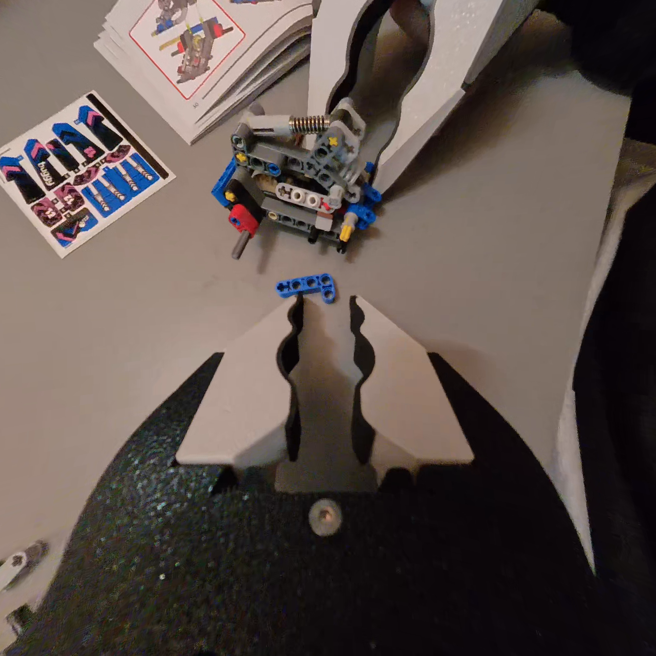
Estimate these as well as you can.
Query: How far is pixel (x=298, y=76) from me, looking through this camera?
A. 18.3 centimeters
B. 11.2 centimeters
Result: A
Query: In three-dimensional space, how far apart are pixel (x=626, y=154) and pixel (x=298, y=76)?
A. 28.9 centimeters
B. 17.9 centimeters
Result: A
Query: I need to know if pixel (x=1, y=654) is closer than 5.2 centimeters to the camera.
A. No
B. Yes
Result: A
